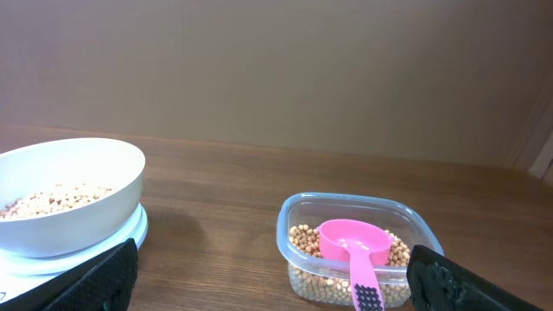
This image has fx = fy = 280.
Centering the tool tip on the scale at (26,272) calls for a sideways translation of 23.1 cm left.
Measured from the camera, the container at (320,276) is 25.7 cm away.
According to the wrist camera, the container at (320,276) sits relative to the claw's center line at 13.7 cm down.
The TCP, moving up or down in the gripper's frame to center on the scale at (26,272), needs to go 13.5 cm down.
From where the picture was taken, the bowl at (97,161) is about 36.4 cm away.
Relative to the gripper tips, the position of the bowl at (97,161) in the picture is higher.
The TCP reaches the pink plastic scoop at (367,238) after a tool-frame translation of 10.4 cm right, 14.4 cm down and 17.5 cm forward.
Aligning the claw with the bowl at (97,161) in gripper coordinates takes 23.3 cm left and 8.7 cm down.
